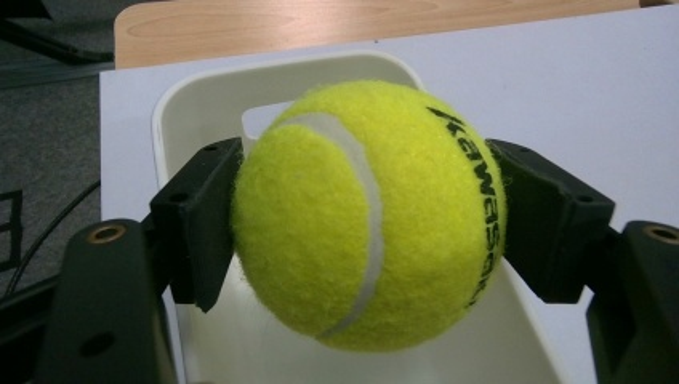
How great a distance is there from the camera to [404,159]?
7.2 centimetres

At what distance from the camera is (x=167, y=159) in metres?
0.123

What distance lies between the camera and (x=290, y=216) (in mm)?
76

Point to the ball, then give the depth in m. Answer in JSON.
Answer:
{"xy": [369, 216], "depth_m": 0.071}

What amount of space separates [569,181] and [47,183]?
46.20 inches

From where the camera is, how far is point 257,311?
0.180 m

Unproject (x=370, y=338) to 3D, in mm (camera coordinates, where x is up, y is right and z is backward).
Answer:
(-34, 7, -81)

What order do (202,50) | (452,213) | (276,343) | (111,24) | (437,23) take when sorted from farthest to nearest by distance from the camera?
1. (111,24)
2. (437,23)
3. (202,50)
4. (276,343)
5. (452,213)

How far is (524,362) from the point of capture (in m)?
0.108

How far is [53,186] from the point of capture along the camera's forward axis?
0.910m

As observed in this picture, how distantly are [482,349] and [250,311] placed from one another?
112 millimetres

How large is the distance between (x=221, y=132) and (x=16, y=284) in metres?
0.970

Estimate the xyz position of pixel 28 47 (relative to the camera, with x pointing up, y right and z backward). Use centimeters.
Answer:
(41.4, -88.8, -98.6)

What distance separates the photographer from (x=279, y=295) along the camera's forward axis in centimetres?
8.2

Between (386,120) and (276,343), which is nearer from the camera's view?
(386,120)

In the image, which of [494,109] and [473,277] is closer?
[473,277]

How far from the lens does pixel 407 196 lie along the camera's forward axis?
0.071 metres

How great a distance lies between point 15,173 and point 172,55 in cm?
96.0
